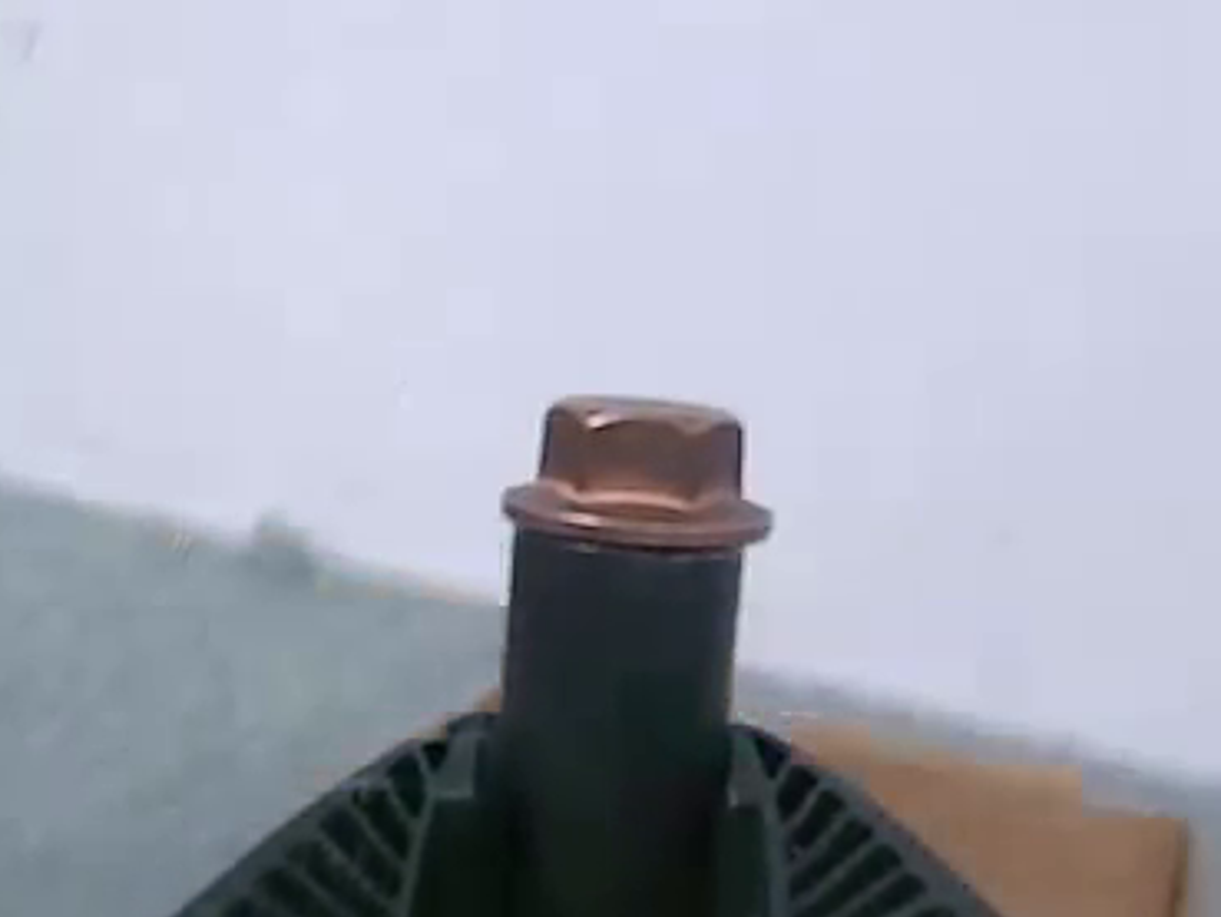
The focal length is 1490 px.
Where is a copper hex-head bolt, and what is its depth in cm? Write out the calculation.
Pixel: (640, 471)
Edges: (636, 398), (636, 544)
Size in pixels = 544 - 398 = 146 px
Physical size ≈ 1.1 cm
Depth = focal length · physical size / size in pixels = 1490 · 1.1 / 146 = 11.2 cm
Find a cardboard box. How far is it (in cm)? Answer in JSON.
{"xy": [1103, 892], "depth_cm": 30.6}
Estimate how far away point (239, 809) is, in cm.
36.5
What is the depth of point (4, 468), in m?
0.58
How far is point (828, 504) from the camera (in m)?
0.44
